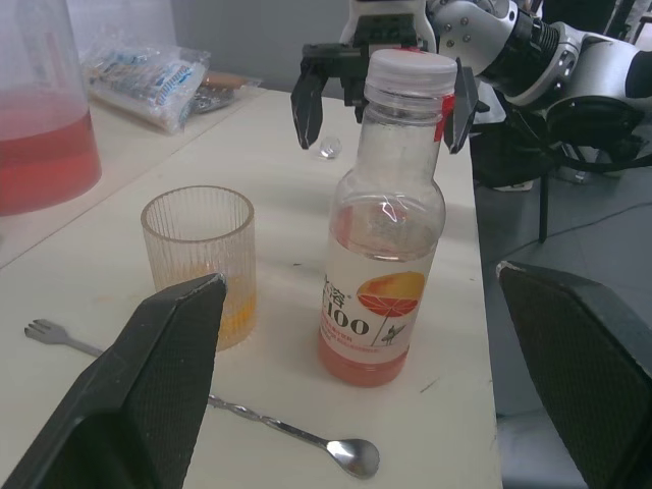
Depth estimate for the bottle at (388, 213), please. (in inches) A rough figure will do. Roughly 8 in.
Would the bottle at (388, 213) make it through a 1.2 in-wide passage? No.
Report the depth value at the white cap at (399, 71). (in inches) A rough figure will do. Roughly 7 in.
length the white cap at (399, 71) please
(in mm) Roughly 38 mm.
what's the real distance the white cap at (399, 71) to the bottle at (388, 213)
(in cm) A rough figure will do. Roughly 6 cm.
